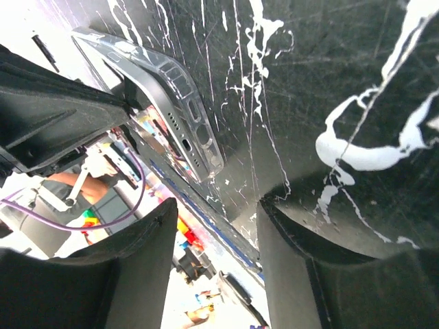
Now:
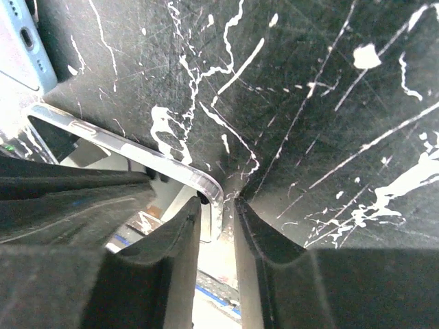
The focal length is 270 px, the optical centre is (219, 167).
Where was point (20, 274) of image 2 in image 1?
on the gripper
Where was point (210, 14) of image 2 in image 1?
out of view
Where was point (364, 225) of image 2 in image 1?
[267, 72]
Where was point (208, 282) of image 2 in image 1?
[234, 235]
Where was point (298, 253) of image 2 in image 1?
on the gripper
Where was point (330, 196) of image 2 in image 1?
[221, 30]
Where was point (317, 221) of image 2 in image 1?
[236, 89]
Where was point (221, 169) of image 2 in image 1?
[156, 40]
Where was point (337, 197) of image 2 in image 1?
[226, 28]
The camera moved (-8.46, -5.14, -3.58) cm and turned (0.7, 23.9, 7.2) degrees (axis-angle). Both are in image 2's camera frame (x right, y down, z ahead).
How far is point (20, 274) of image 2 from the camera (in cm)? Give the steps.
Match in image 1: it moves with the camera, so can't triangulate
Depth by eye ≈ 3.2 cm
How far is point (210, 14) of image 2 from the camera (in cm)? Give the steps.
Match in image 1: out of view, so can't triangulate
Depth by eye ≈ 8.2 cm
